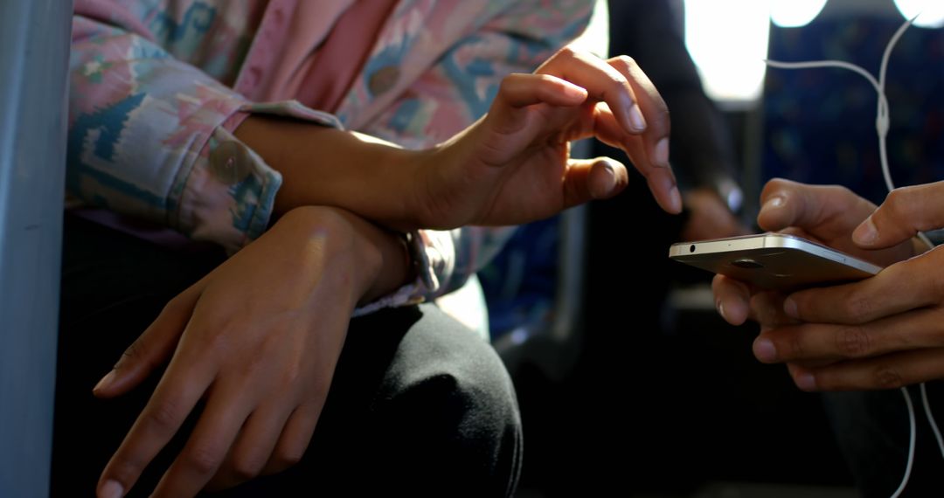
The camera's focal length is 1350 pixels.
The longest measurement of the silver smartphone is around 13cm.
